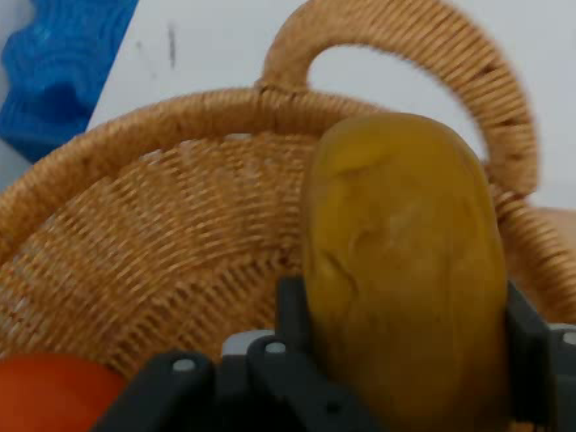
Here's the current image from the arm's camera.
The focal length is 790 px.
Seen from the camera, which is farther off, point (575, 134) or the potato seen at (407, 287)? Point (575, 134)
Between point (460, 131) and the potato seen at (407, 287), how far is it (inches)? 8.9 in
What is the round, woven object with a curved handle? It is a wicker basket.
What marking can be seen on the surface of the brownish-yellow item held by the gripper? It has a curved, crease-like mark on its surface.
What's the z-distance of point (557, 162) from the camera (inches)? 14.0 in
Guess how far point (87, 87) is from the lens. Answer in inches. 19.0 in
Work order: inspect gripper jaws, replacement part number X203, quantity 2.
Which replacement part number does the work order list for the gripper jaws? The work order lists part number X203.
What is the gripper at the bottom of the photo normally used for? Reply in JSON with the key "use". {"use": "grasping and holding objects"}
